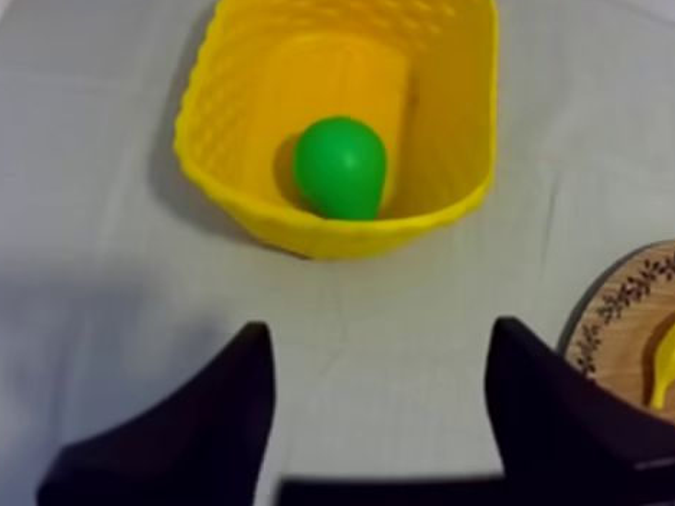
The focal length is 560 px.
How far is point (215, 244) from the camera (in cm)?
41.6
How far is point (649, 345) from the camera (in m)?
0.431
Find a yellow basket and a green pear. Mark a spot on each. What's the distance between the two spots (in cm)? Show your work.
Yellow basket: pixel (219, 100), depth ~ 36.2 cm
Green pear: pixel (341, 167), depth ~ 38.2 cm
Gap across the image ~ 9.4 cm
Depth gap = 38.2 - 36.2 = 2.0 cm
Distance = sqrt(gap across the image**2 + depth gap**2) = sqrt(9.4**2 + 2.0**2) = 9.6 cm
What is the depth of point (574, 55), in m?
0.521
